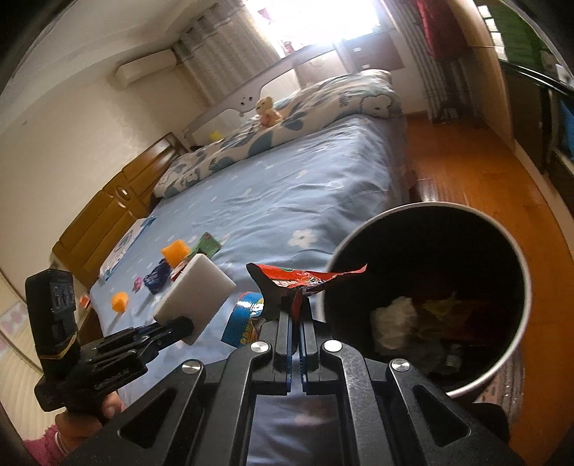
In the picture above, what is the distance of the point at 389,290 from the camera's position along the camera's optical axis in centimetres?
25.3

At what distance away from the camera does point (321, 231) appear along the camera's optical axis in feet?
1.10

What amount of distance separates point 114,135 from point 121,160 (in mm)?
277

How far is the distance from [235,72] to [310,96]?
58.14 inches

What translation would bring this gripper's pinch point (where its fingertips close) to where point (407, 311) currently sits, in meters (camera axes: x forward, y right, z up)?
(0.083, 0.127, -0.037)

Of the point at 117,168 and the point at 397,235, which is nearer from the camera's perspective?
the point at 397,235

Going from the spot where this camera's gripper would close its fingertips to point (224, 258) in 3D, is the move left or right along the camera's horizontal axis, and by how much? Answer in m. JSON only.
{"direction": "left", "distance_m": 0.123}

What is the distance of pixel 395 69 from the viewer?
1382 millimetres

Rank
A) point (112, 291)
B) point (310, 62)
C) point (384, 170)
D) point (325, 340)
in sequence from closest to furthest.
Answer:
point (325, 340)
point (384, 170)
point (112, 291)
point (310, 62)

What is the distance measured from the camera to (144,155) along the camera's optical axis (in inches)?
63.84

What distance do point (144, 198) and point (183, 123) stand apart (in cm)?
100.8

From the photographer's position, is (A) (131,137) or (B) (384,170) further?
(A) (131,137)

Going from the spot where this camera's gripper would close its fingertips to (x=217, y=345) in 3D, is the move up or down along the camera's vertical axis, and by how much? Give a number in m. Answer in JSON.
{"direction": "down", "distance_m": 0.093}

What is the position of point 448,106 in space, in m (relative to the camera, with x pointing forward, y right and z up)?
(1.310, 1.407, 1.239)

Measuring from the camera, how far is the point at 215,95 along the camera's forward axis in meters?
2.07

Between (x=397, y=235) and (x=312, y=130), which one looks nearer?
(x=397, y=235)

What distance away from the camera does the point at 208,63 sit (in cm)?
173.1

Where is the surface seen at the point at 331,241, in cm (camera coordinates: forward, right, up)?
(32.8, 6.0, 0.4)

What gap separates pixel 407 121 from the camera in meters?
1.67

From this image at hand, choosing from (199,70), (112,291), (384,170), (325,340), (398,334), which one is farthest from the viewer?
(199,70)

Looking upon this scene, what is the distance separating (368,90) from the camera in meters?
0.69

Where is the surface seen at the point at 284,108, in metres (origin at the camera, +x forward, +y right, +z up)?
(1.112, -0.038, 0.787)

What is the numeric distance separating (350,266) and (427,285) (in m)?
0.12

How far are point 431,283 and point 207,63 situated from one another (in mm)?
2796

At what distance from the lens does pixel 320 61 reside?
106.0cm

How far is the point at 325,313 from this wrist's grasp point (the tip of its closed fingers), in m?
0.07

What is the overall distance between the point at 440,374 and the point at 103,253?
2016 mm
